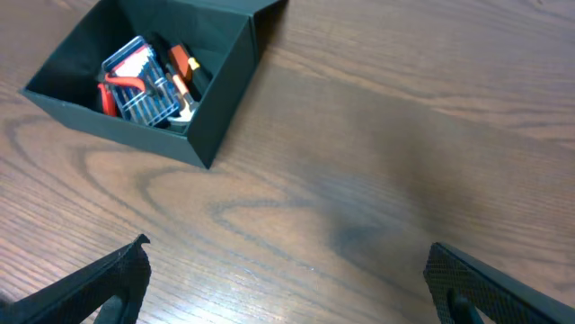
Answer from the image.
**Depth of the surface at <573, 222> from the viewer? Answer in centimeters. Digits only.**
31.9

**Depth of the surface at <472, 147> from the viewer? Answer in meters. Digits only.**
0.361

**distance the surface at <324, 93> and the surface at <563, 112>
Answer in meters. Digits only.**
0.317

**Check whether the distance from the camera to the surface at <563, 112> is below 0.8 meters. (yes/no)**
yes

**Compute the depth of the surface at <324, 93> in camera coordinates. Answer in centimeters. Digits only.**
40.0

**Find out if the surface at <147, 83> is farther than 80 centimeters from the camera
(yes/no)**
no

